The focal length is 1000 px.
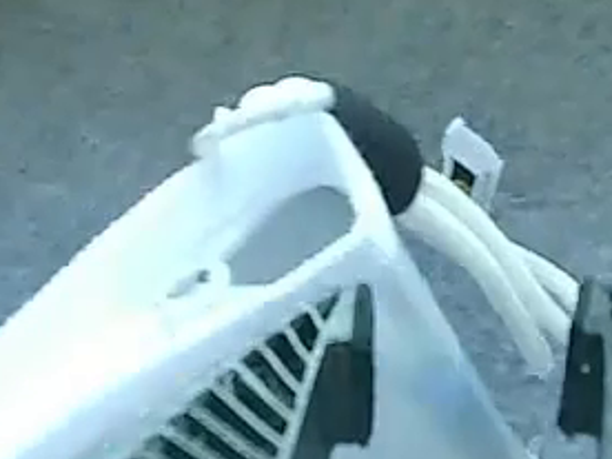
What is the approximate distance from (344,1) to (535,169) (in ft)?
0.458

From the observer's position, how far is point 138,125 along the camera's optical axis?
479 mm

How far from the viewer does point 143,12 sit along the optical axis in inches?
20.37

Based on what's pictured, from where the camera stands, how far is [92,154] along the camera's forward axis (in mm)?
484

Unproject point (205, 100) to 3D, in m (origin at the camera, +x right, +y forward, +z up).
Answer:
(-0.046, 0.466, 0.059)

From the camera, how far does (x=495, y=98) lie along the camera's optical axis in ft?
1.296

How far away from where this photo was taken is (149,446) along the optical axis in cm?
10.5

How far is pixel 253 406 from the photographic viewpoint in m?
0.116

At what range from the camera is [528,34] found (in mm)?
402

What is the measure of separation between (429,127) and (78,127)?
18.3 centimetres

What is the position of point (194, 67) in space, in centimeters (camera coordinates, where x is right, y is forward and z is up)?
(-5.3, 48.1, 7.7)

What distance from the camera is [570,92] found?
0.380m

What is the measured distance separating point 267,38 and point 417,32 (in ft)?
0.255
